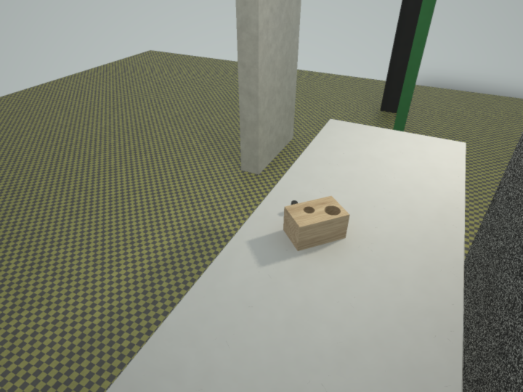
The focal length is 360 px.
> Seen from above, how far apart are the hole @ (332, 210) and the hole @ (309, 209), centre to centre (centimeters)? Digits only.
6
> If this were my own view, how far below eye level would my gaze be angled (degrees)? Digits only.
35
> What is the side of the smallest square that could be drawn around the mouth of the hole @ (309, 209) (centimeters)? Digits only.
3
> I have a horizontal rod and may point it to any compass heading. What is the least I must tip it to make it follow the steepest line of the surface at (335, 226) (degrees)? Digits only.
90
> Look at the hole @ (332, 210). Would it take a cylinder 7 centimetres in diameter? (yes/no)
no
